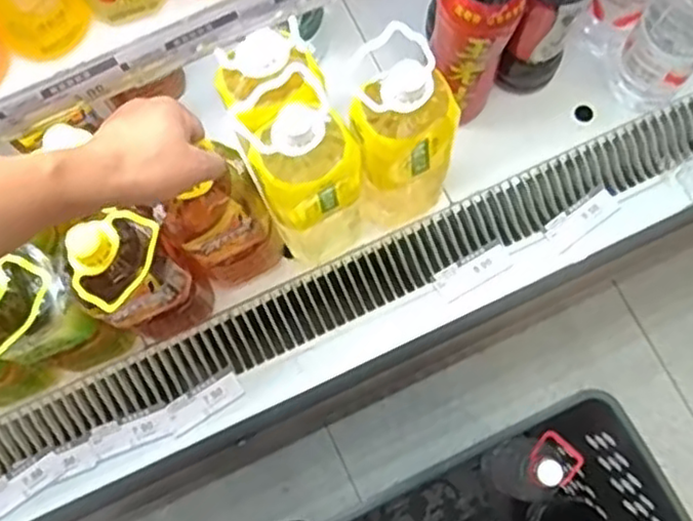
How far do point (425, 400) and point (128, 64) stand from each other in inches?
39.09

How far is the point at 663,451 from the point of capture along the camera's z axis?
1397 millimetres

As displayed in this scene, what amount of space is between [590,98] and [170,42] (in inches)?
25.15

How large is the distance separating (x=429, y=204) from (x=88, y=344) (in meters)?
0.453

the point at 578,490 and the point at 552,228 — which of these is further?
the point at 578,490

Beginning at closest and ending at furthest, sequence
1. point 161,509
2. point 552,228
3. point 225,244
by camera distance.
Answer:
point 225,244 < point 552,228 < point 161,509

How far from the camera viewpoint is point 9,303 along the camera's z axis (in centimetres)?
67.2

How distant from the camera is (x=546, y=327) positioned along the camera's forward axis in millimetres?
1446

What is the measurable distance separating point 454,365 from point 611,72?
0.646 metres

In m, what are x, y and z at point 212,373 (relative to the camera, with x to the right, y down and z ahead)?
(-0.173, 0.146, 0.931)

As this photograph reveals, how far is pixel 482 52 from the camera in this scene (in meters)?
0.795

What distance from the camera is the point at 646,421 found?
4.619 feet

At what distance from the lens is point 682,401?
4.574 feet

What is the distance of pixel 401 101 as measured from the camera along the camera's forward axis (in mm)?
662

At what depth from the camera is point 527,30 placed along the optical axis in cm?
84.9

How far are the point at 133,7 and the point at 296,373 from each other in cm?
51.8

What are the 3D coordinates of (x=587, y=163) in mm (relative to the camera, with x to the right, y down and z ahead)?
(327, -131, 975)

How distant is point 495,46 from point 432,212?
0.773ft

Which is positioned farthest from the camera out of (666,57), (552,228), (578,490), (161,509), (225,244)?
(161,509)

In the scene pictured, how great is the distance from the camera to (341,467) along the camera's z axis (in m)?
1.388

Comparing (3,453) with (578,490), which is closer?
(3,453)

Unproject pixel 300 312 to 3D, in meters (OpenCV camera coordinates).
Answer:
(-0.059, 0.067, 0.936)

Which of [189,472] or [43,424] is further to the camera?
[189,472]
